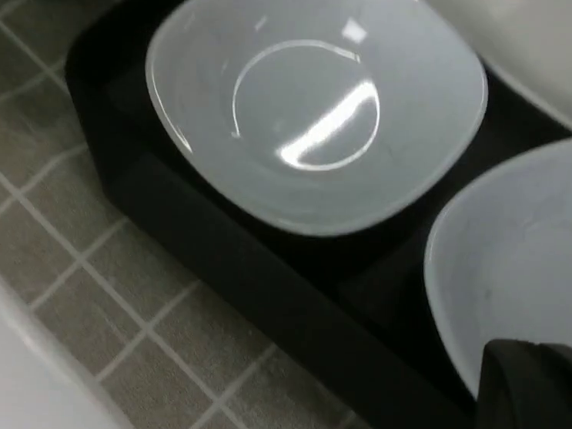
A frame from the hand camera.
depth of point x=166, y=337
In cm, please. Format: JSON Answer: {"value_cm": 26.3}
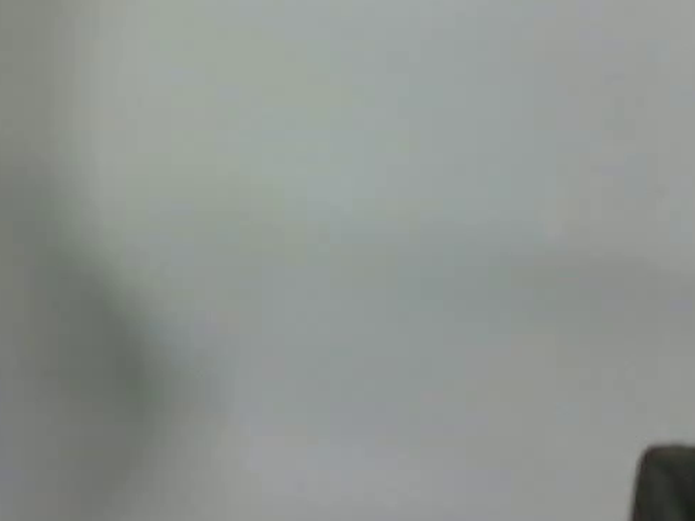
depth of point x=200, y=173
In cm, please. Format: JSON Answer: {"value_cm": 24.8}
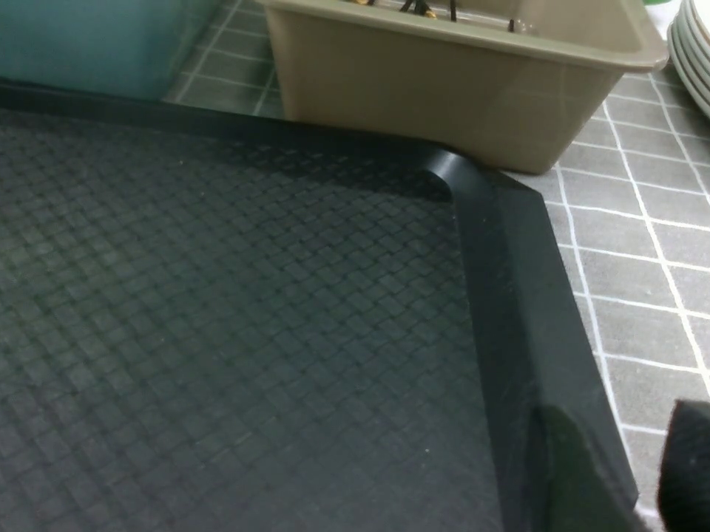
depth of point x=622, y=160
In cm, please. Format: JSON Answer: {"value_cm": 43.3}
